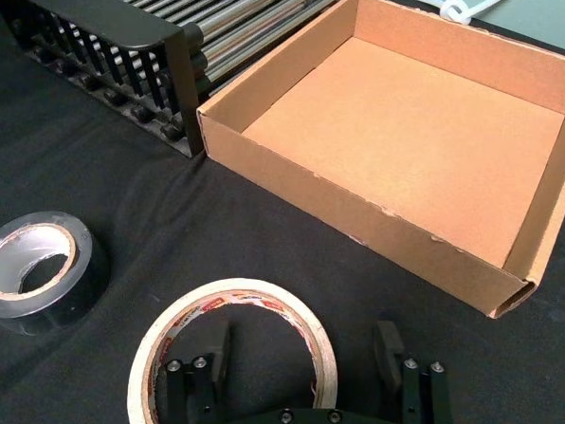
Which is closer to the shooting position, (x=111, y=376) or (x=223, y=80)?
(x=111, y=376)

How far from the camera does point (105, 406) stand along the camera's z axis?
0.163m

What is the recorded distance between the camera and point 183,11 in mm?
354

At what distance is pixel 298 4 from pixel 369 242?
0.183 m

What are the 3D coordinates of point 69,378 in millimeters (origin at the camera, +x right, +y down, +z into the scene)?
(-98, 77, 170)

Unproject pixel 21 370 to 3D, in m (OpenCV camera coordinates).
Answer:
(-0.122, 0.074, 0.173)

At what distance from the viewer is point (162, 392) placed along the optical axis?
16.7cm

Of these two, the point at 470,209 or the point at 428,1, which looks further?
the point at 428,1

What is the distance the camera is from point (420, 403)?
13.8 cm

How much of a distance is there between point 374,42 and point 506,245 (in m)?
0.219

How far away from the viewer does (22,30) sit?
1.037 feet

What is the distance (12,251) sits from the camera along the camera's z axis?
0.193 meters

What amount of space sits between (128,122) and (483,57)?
0.910ft

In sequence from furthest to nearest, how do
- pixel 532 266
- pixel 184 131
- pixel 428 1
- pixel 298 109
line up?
pixel 428 1 > pixel 298 109 > pixel 184 131 > pixel 532 266

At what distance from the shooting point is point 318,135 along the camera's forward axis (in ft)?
0.876

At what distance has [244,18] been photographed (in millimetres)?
234

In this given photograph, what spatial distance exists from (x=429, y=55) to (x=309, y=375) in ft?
0.909

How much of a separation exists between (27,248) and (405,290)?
0.201 m

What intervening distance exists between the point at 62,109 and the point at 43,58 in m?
0.067

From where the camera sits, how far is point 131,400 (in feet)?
0.503

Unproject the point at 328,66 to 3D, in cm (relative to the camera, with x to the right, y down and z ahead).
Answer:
(3.9, -12.3, 31.7)

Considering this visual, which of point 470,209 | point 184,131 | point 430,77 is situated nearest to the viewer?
point 470,209

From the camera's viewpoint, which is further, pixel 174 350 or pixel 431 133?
pixel 431 133
